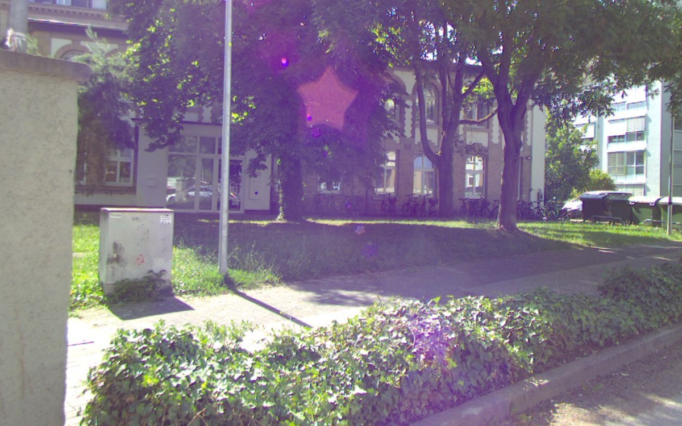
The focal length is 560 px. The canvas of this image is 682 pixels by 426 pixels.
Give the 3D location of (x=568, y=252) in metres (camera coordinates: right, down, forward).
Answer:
(4.81, 0.80, 12.11)

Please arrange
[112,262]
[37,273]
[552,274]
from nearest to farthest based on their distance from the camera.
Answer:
[112,262], [37,273], [552,274]

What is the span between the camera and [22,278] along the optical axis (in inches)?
269

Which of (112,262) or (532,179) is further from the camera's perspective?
(532,179)

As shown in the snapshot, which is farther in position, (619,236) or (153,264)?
(619,236)

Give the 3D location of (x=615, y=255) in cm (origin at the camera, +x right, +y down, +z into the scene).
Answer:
(562, 82, 1171)

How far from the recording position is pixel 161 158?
23.4m

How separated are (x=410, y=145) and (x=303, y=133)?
16.1 meters

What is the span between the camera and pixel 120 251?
653cm

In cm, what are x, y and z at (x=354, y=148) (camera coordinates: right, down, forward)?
(38, -171, 1547)

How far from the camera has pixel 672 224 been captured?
883 inches

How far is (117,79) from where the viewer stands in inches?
710

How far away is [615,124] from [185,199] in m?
45.7

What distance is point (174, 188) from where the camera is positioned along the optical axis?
2554 centimetres

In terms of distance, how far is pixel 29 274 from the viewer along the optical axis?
261 inches

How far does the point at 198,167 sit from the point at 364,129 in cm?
1179

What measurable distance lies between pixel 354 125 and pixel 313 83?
2538 mm

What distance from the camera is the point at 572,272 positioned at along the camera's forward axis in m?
9.27

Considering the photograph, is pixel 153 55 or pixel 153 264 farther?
pixel 153 55

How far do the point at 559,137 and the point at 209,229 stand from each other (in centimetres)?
3654

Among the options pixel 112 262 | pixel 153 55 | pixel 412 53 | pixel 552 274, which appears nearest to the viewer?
pixel 112 262

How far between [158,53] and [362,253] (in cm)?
1387

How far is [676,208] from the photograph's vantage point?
2230cm
